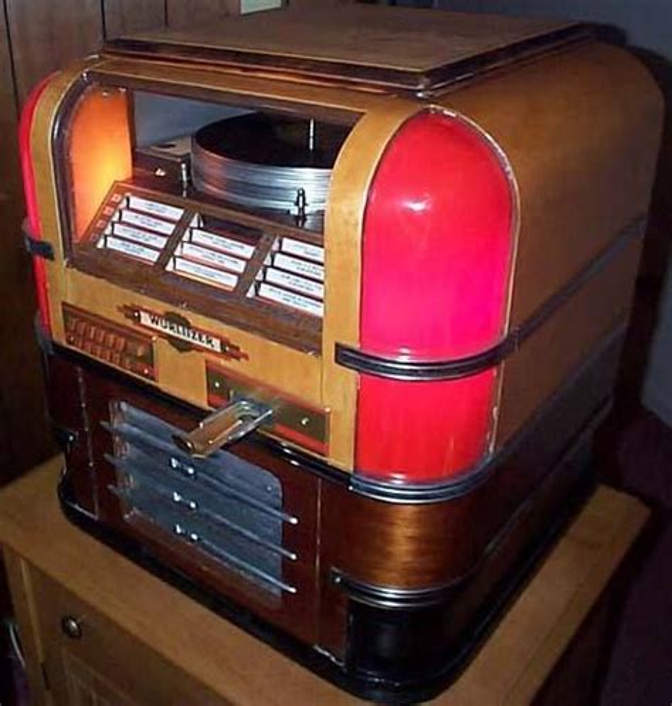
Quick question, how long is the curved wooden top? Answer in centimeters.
47 cm.
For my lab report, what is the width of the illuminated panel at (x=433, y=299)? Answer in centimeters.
13 cm.
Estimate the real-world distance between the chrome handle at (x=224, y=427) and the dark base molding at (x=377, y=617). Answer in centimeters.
25 cm.
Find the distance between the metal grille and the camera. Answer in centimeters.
149 cm.
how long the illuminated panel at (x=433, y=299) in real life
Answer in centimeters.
32 cm.
